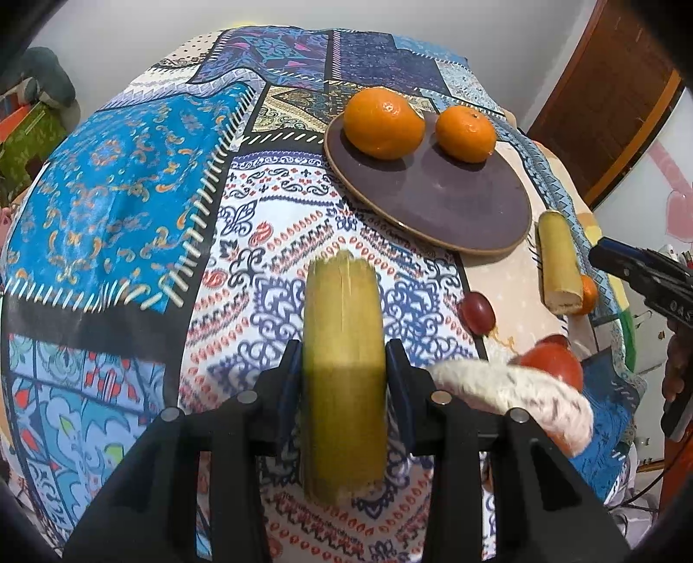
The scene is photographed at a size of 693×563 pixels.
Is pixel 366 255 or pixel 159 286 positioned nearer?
pixel 159 286

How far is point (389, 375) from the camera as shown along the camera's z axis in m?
0.10

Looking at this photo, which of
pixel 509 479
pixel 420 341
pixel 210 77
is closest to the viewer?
pixel 509 479

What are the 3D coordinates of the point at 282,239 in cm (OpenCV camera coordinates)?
(-3.9, -2.4, 15.4)

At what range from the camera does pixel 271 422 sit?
0.07m

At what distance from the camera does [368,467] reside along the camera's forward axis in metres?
0.08

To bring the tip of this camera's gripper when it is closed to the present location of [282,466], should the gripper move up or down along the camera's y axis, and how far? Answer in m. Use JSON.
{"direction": "down", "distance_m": 0.047}

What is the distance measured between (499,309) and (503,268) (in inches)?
1.46

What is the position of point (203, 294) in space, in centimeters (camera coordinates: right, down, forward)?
(-7.8, 0.8, 13.0)

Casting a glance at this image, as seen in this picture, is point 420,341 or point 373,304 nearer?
point 373,304

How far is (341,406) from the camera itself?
0.09m

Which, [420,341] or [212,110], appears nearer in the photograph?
[420,341]

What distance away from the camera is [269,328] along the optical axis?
0.427ft

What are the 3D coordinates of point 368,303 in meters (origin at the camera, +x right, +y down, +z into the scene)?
(0.009, 0.009, 0.105)

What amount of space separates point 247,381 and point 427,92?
1.472 ft

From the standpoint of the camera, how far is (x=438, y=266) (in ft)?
0.55

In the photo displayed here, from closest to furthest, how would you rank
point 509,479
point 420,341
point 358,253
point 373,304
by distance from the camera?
point 509,479 < point 373,304 < point 420,341 < point 358,253

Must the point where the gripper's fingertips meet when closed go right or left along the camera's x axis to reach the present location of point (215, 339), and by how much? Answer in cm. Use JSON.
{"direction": "left", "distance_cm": 6.6}

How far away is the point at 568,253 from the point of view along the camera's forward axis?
170 millimetres

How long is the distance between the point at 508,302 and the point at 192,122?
31.1 cm

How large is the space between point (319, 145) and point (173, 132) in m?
0.14

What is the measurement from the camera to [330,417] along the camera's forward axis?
8.9cm

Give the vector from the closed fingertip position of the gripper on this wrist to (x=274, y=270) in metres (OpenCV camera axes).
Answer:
(-0.040, -0.040, 0.015)

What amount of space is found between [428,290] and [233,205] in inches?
5.41

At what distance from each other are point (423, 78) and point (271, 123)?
0.32 meters

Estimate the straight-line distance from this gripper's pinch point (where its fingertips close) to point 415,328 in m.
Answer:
0.04

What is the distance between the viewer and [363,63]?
0.35 metres
